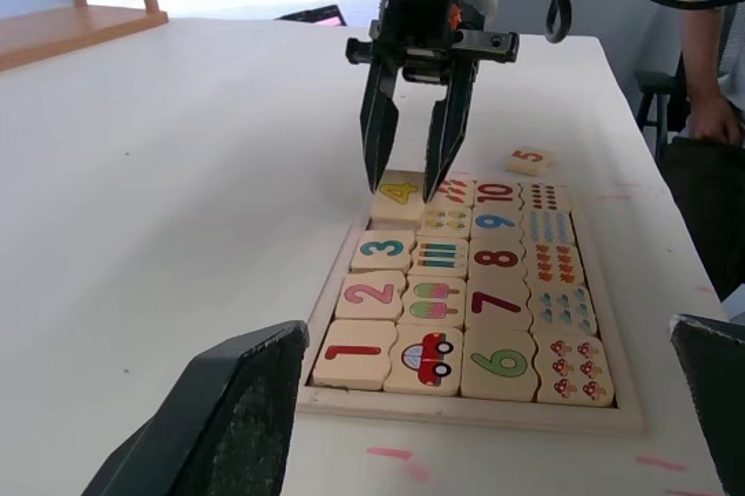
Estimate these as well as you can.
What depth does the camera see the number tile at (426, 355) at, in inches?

The number tile at (426, 355) lies at roughly 8.3 inches from the camera.

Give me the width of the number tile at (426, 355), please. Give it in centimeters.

In reality, the number tile at (426, 355) is 2.7 centimeters wide.

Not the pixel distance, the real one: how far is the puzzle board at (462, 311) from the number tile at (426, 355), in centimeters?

The Euclidean distance from the puzzle board at (462, 311) to the number tile at (426, 355) measures 3.2 centimeters.

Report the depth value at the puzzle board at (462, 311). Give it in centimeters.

Measured from the camera, the puzzle board at (462, 311) is 23.4 centimeters away.

